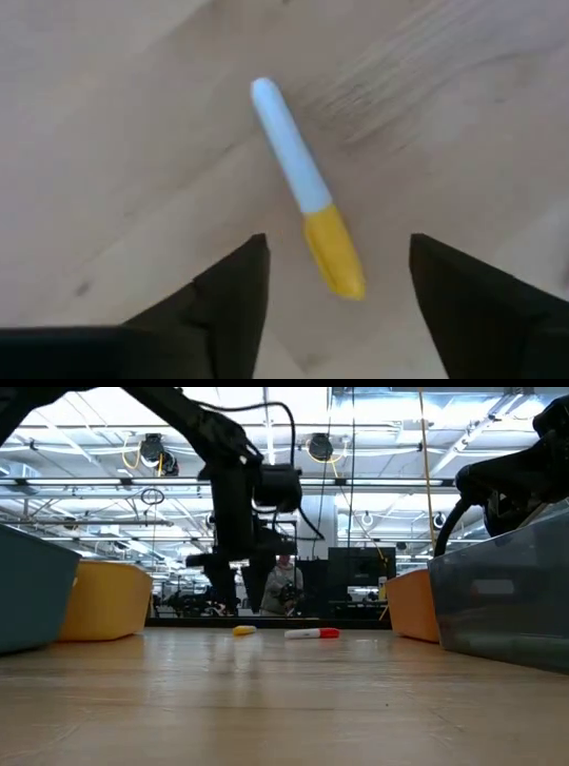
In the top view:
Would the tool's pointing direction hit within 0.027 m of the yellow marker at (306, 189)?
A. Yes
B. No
A

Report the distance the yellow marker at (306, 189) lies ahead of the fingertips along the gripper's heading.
0.027 m

